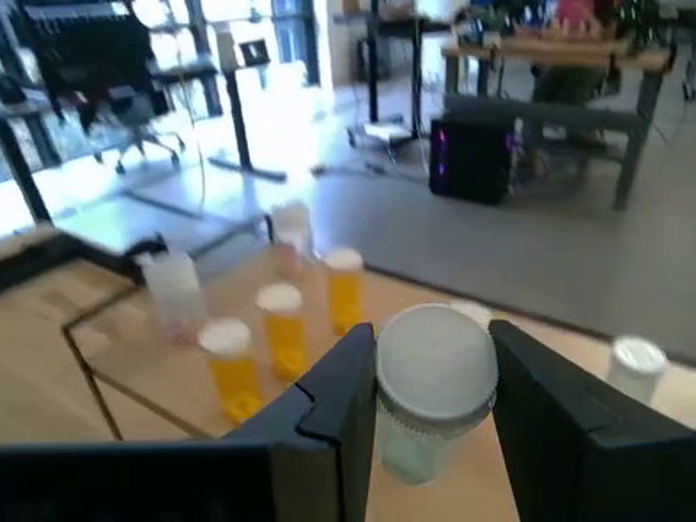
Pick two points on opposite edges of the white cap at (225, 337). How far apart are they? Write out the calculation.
Physical size ≈ 2.8 cm
Edges: (199, 337), (250, 337)
Size in pixels = 250 - 199 = 51 px
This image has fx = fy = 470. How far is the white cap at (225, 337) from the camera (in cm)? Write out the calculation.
Distance from the camera = focal length · physical size / size in pixels = 470 · 2.8 / 51 = 25.8 cm
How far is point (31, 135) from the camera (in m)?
3.153
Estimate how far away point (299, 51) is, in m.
4.561
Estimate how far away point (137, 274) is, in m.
0.678
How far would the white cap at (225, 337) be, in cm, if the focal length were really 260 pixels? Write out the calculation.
Distance from the camera = focal length · physical size / size in pixels = 260 · 2.8 / 51 = 14.3 cm
